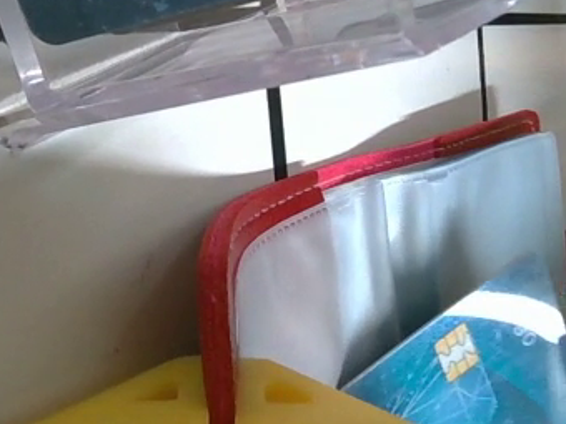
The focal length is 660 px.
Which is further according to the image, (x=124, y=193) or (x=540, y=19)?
(x=540, y=19)

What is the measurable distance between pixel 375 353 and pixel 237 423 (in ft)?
0.222

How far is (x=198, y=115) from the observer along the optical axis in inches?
3.98

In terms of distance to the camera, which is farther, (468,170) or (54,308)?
(468,170)

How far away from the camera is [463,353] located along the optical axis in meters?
0.145

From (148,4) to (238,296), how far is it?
0.055 m

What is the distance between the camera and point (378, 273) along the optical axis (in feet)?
0.455

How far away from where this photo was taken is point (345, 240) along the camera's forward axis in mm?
131

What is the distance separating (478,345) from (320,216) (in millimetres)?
48

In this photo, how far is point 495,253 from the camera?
16.6cm

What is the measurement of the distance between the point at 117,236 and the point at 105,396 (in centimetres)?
2.2

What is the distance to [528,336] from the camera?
153mm

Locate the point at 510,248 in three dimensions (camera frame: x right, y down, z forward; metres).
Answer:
(0.056, 0.009, 0.170)

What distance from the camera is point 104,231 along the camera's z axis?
88 mm

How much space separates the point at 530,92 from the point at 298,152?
0.452 feet

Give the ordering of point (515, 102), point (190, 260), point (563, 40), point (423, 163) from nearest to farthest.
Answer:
point (190, 260)
point (423, 163)
point (515, 102)
point (563, 40)

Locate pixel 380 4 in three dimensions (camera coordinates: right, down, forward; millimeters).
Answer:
(9, -19, 60)

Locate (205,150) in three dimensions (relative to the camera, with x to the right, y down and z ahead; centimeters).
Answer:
(-1.2, -1.0, 10.3)

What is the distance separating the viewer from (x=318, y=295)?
0.125 metres

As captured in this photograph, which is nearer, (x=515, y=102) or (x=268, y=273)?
(x=268, y=273)

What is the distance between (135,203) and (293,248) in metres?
0.036

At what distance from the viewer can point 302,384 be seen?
0.084 meters

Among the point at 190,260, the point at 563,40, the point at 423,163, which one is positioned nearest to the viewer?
the point at 190,260
